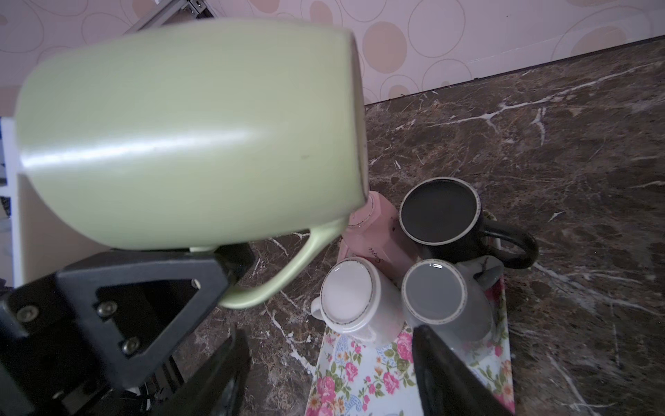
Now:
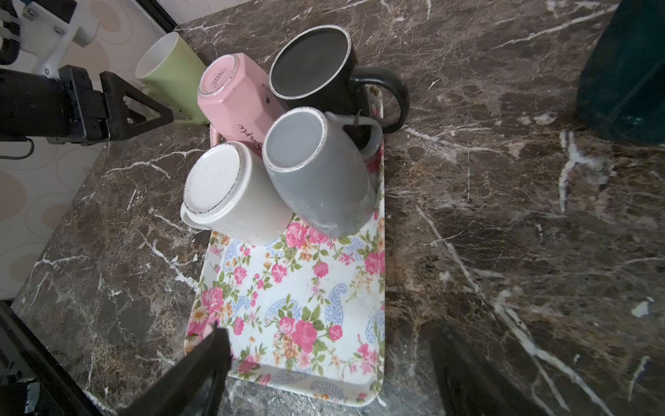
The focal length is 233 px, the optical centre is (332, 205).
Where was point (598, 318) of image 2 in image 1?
out of view
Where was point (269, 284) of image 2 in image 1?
[381, 392]
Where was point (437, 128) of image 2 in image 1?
[566, 267]
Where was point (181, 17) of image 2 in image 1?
hidden
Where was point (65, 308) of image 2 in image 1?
[201, 351]
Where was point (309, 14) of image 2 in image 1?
[413, 126]
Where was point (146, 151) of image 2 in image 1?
hidden
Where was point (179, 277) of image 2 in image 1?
[294, 353]
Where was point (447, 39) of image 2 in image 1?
[568, 169]
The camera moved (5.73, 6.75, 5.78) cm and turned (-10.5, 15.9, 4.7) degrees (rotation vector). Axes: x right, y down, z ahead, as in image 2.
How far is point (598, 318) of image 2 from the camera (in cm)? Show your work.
Match in image 1: out of view, so can't triangulate
Depth by eye ≈ 15.3 cm
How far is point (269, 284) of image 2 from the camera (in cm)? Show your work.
Match in image 1: (381, 392)
Lens distortion: small, but non-square pixels can throw off triangulation
Depth by eye ≈ 24.8 cm
